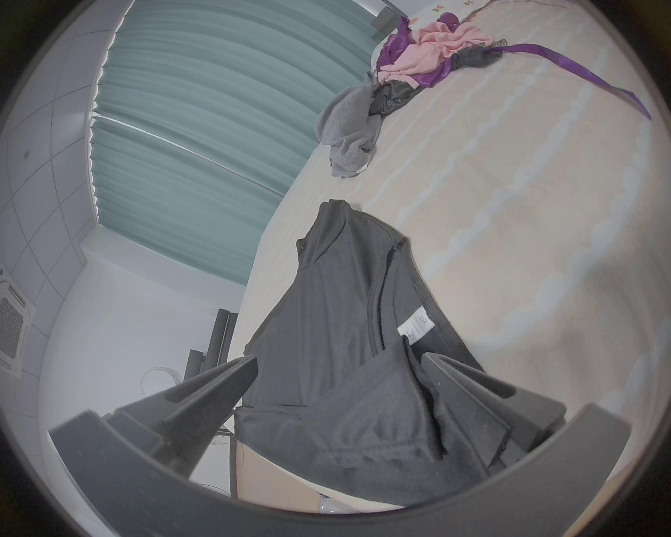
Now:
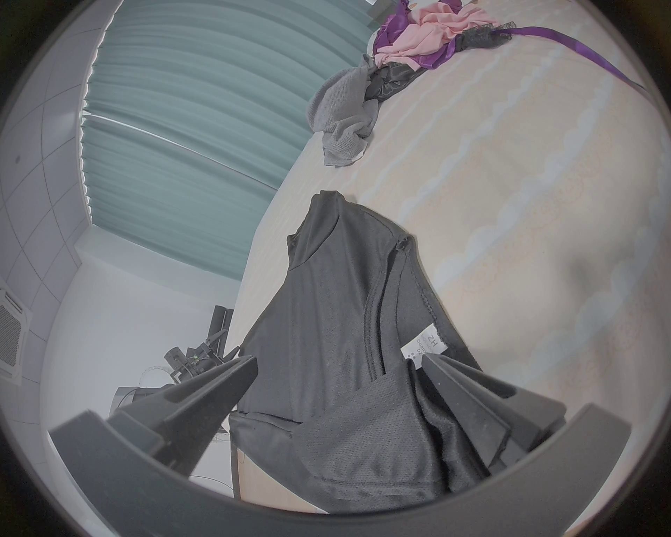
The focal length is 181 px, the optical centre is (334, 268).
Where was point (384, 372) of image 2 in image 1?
[384, 348]
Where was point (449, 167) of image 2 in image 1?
[438, 181]
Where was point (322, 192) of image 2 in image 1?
[330, 201]
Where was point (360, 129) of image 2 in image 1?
[364, 143]
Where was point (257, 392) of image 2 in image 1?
[265, 385]
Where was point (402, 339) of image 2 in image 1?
[398, 321]
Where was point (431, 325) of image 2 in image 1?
[421, 307]
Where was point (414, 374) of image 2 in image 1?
[408, 347]
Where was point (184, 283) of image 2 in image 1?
[188, 286]
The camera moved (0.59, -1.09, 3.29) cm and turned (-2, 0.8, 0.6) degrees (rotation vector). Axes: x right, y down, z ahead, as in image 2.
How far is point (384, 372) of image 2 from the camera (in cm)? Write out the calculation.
Match in image 1: (384, 348)
Lens distortion: too large to triangulate
Depth by eye ≈ 12.2 cm
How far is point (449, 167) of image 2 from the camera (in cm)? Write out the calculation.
Match in image 1: (438, 181)
Lens distortion: too large to triangulate
Depth by eye ≈ 13.2 cm
